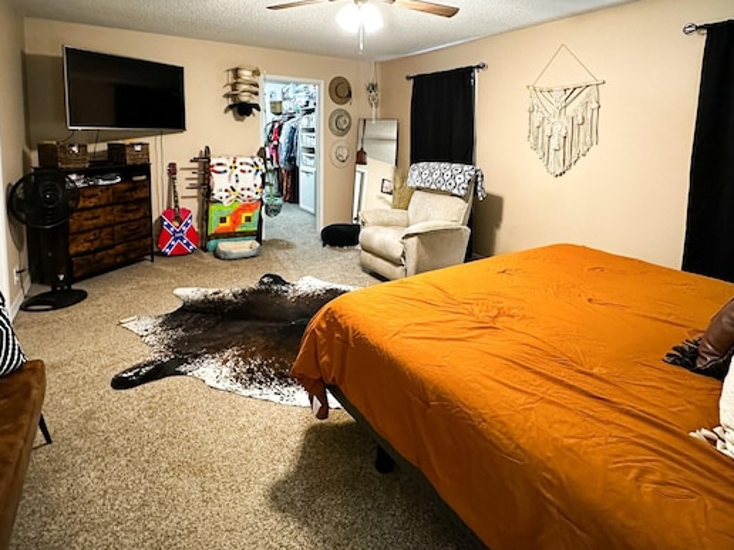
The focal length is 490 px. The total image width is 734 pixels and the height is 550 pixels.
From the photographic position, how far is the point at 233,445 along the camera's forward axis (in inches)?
85.7

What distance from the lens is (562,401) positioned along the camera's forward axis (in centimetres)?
128

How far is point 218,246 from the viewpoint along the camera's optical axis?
17.5ft

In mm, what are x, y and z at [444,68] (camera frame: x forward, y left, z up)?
(5385, -859, 2285)

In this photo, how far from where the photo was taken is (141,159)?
4.85 meters

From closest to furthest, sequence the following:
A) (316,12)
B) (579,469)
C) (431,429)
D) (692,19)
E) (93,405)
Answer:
(579,469) → (431,429) → (93,405) → (692,19) → (316,12)

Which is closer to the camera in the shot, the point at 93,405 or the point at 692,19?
the point at 93,405

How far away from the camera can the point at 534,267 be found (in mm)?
2608

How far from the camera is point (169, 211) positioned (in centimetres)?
541

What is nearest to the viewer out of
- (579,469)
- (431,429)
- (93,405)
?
(579,469)

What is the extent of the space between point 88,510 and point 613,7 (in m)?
4.46

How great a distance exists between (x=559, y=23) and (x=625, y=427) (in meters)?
3.97

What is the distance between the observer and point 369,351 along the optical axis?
173 centimetres

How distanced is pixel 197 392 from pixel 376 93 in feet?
16.6

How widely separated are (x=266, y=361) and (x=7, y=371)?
4.43 ft

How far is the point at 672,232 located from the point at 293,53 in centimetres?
457

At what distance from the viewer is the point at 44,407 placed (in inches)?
95.1

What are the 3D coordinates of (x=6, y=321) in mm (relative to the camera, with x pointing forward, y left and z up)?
(1826, 1314, -170)

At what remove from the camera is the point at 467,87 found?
5045 millimetres

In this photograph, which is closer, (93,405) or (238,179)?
(93,405)

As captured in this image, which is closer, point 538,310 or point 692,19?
point 538,310

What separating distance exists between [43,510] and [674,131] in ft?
13.5

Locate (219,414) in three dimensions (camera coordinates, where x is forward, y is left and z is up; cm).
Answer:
(241, 71, -67)
